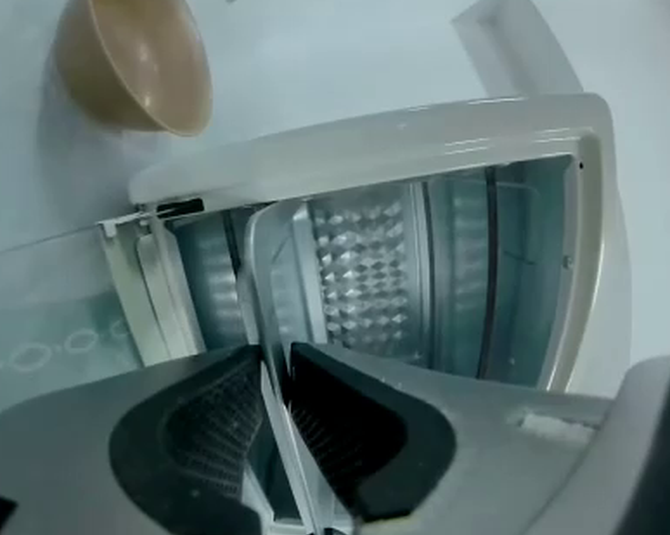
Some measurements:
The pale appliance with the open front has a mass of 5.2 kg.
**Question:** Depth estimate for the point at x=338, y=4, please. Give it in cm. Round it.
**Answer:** Seen from the camera, the point at x=338, y=4 lies at a depth of 44 cm.

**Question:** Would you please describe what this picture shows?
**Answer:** A gripper with black-padded fingers holds a clear panel over an open, pale appliance with a shiny interior, with another object on the white surface nearby.

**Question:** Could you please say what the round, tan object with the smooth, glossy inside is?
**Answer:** A bowl

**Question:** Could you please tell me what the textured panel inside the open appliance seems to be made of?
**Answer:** Shiny metal

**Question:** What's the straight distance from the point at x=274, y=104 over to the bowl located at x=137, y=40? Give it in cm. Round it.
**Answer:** A string stretched from the point at x=274, y=104 to the bowl located at x=137, y=40 would measure 47 cm.

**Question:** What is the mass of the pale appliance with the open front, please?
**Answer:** 5.2 kg

